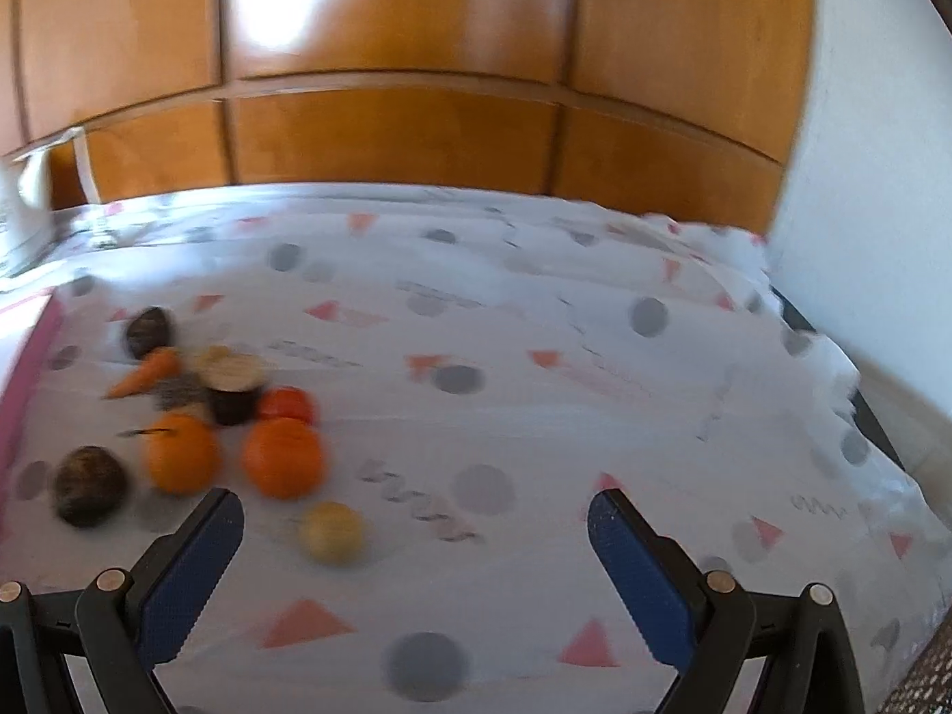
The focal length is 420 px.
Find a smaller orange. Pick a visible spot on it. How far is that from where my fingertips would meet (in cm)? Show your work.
Where the fingertips would meet: pixel (417, 482), depth ≈ 12.9 cm
Smaller orange: pixel (281, 451), depth ≈ 18.0 cm
Ahead = object depth - fingertip depth = 18.0 - 12.9 = 5.1 cm
Right of the fingertips ≈ -6.1 cm
Down from the fingertips ≈ 0.2 cm
Straight-line distance = √(ahead² + right² + down²) = √(5.1² + (-6.1)² + 0.2²) = 8.0 cm
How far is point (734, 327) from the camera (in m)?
0.254
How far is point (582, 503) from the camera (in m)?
0.198
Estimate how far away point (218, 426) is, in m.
0.221
